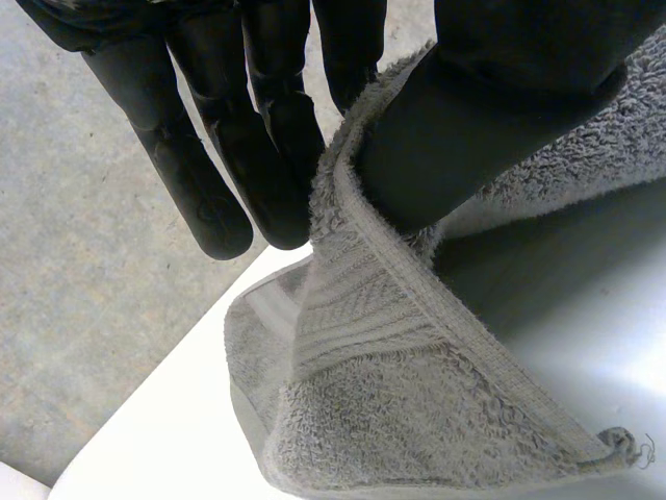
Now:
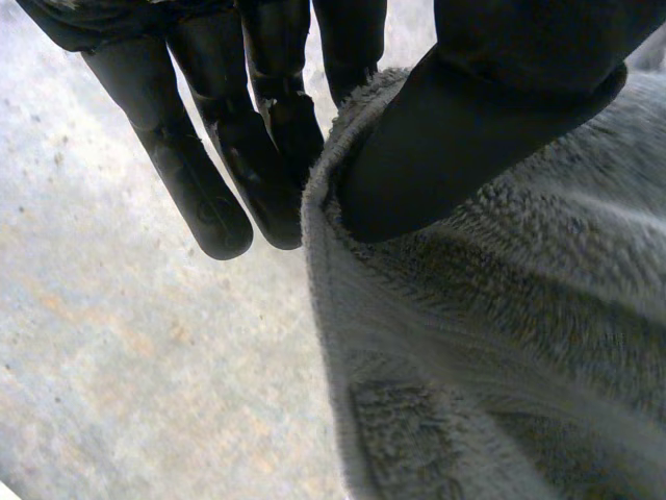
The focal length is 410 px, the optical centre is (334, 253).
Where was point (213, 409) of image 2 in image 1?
[29, 234]
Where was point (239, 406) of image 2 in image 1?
[64, 233]
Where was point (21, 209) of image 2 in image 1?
out of view
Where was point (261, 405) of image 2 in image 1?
[92, 233]
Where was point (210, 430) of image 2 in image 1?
[26, 256]
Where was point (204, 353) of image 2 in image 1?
[13, 168]
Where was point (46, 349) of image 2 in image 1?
out of view
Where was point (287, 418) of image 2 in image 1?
[124, 249]
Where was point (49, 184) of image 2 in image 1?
out of view
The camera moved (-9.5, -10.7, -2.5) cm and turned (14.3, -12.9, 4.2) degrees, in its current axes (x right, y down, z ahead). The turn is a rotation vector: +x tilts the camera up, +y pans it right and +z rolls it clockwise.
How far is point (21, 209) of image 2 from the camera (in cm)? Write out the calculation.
Same point in image 1: out of view, so can't triangulate
Depth by eye ~ 69.0 cm
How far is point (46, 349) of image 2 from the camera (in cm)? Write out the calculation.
Same point in image 1: out of view, so can't triangulate
Depth by eye ~ 65.9 cm
